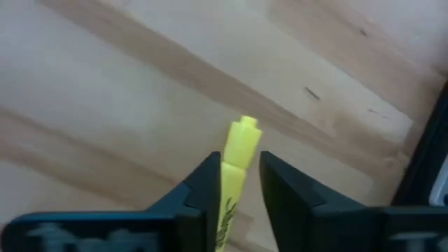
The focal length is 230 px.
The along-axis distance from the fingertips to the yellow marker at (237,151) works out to 2.6 cm.
